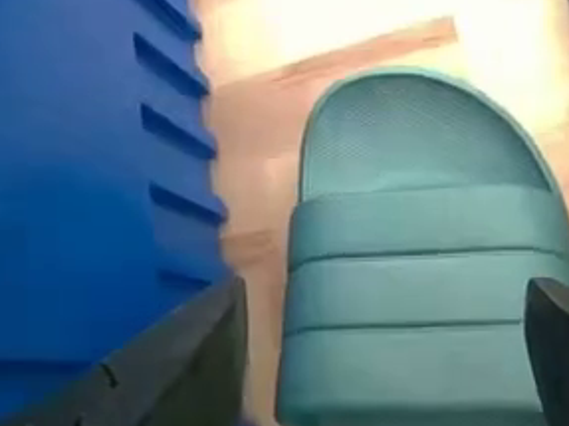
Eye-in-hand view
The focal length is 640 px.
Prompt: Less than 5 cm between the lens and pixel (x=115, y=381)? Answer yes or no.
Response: no

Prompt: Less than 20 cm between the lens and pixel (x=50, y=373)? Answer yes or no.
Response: yes

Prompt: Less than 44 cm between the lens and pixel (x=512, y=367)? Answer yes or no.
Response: yes

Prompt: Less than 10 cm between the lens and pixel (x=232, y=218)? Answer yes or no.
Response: no

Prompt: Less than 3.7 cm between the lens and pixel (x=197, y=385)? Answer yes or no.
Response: no

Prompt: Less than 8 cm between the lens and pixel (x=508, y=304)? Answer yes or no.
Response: no

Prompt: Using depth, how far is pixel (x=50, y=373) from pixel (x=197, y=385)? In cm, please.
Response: 9.6

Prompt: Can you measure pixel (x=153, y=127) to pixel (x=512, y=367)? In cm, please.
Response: 15.4

